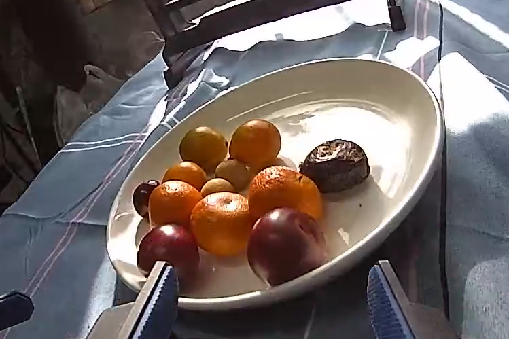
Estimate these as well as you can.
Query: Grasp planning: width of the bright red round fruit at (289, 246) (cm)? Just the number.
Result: 4.0
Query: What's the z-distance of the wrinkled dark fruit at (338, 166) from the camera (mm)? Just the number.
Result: 254
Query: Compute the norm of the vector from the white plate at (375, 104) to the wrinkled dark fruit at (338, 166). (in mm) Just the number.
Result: 97
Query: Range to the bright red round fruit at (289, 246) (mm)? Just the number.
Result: 201
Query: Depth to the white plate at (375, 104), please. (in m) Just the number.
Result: 0.326
